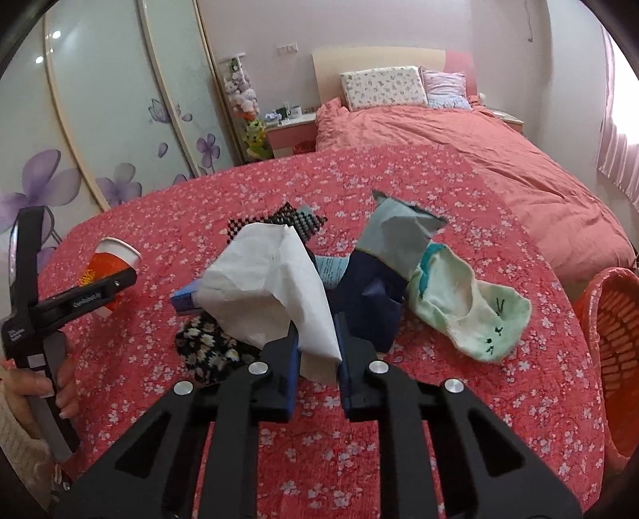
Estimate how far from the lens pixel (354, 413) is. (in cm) roughly 6.6 centimetres
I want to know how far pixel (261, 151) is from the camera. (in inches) roughly 77.9 inches
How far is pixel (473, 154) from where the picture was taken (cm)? roughly 90.8 centimetres
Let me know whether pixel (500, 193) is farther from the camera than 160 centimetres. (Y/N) N
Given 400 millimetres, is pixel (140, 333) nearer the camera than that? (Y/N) Y
